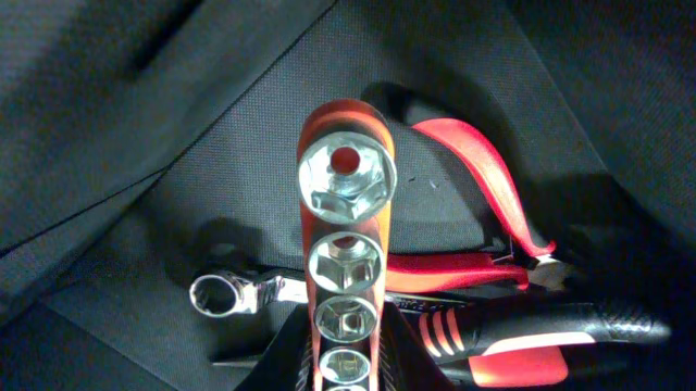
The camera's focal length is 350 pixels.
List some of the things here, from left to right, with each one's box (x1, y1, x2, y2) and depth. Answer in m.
- silver metal socket: [298, 131, 397, 225]; 0.065 m
- silver metal socket: [308, 231, 386, 294]; 0.071 m
- silver metal socket: [314, 295, 377, 343]; 0.075 m
- silver metal socket: [319, 348, 371, 384]; 0.079 m
- red handled pliers: [385, 88, 556, 293]; 0.130 m

